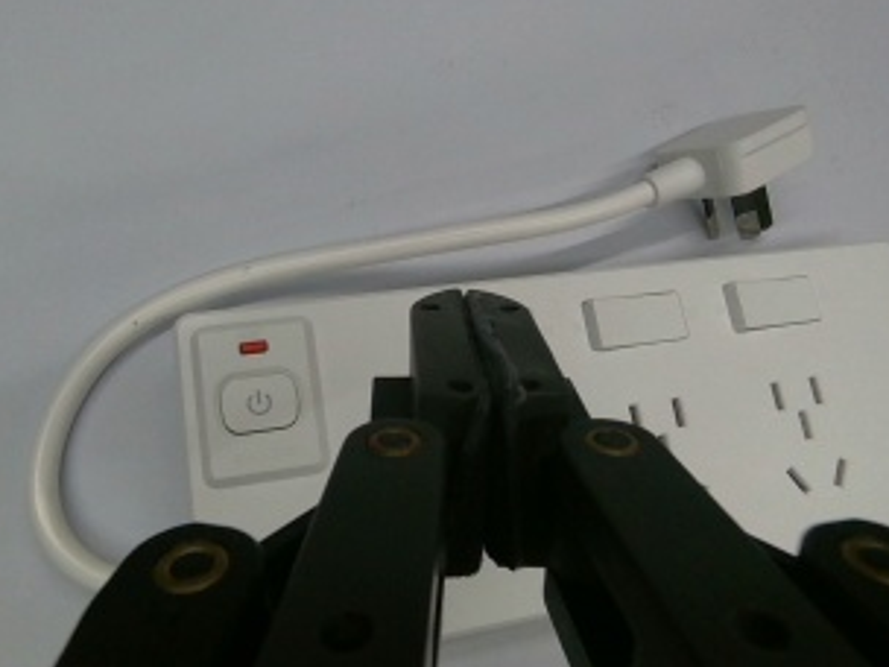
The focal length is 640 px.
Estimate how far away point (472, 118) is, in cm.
20.7
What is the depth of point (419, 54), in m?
0.21
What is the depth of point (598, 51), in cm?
22.1
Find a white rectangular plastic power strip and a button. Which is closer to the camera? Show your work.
White rectangular plastic power strip: at (755, 355), depth: about 17.7 cm
Button: at (258, 405), depth: about 15.1 cm
Comparison: 15.1 < 17.7
Closer: button
